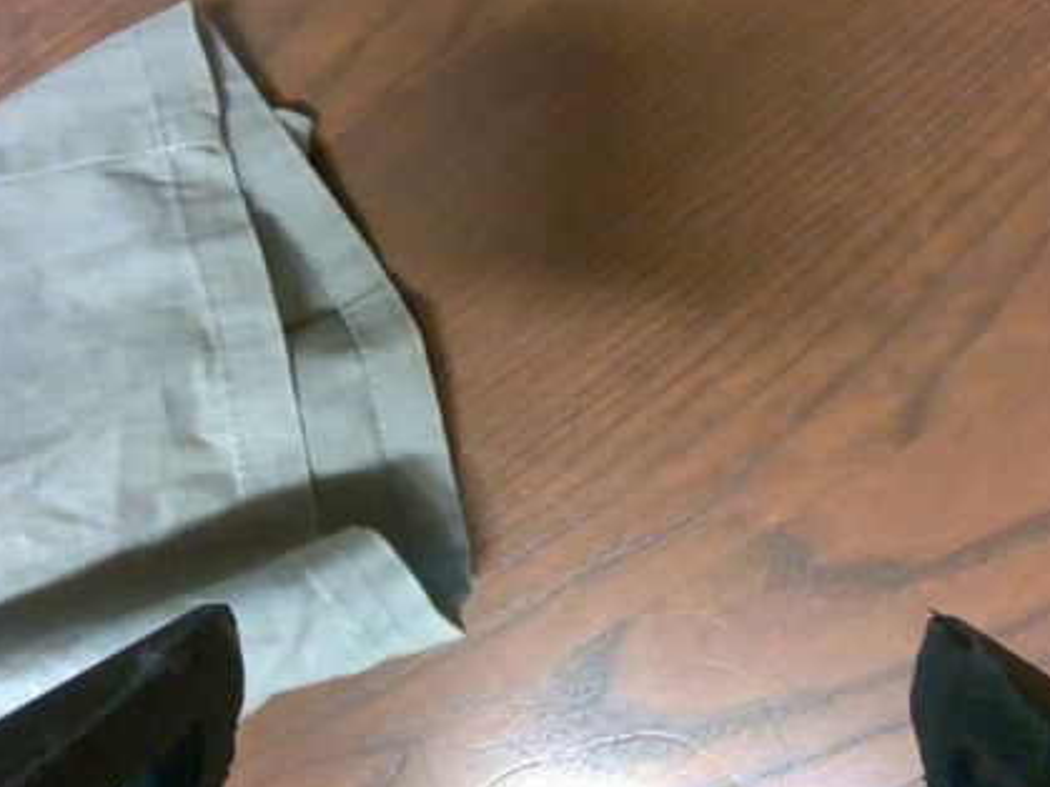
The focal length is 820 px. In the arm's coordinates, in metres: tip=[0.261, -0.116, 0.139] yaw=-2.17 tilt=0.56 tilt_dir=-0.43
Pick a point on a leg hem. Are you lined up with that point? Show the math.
Leg hem: pixel (244, 309)
Where the gripper would land: (635, 559)
Offset right in the image ≈ -0.127 m
Offset up in the image ≈ 0.078 m
Image right, in the arm's axes = (cos(yaw), sin(yaw)) = (cos(-2.17), sin(-2.17)) = (-0.564, -0.826)
Image up, in the arm's axes = (-sin(yaw), cos(yaw)) = (0.826, -0.564)
Move = offset right × image right + offset up × image up = -0.127 × (-0.564, -0.826) + 0.078 × (0.826, -0.564) = (0.136, 0.061) m
Goal = tip + move = (0.261, -0.116) + (0.136, 0.061) = (0.397, -0.055) m
Distance to move = √(0.136² + 0.061²) = 0.149 m
Lined up (within 0.02 m)? 0.149 ≥ 0.02, so no
